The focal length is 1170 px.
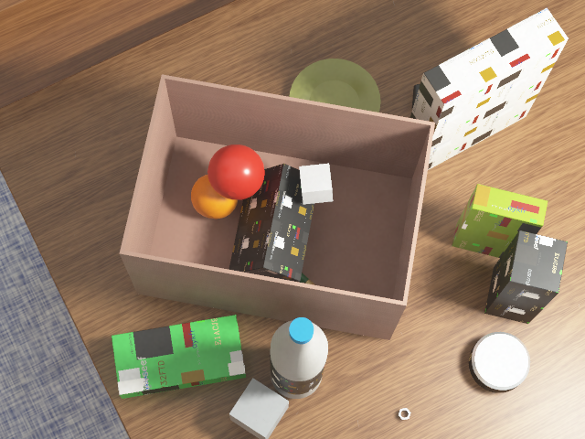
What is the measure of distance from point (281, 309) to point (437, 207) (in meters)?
0.305

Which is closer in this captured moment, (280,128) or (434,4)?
(280,128)

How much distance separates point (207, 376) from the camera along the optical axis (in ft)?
5.483

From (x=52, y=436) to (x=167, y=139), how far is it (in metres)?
0.971

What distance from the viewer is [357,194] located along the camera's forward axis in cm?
179.3

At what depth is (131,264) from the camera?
62.14 inches

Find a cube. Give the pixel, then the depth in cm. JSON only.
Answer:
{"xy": [259, 410], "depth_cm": 163.4}

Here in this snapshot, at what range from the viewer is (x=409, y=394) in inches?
67.14

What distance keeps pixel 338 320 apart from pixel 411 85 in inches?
16.47

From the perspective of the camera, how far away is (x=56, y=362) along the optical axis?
98.33 inches

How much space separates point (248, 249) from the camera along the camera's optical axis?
1.689 m

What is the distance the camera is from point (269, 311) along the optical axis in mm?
1693

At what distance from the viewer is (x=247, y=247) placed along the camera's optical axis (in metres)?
1.692

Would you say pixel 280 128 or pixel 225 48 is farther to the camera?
pixel 225 48

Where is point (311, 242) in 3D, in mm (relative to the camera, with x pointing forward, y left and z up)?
(1768, -28, -35)

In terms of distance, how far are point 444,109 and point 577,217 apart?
1.166 feet

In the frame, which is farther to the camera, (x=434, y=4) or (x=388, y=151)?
(x=434, y=4)

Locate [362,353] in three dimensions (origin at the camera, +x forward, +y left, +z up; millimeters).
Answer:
(1722, -103, -197)
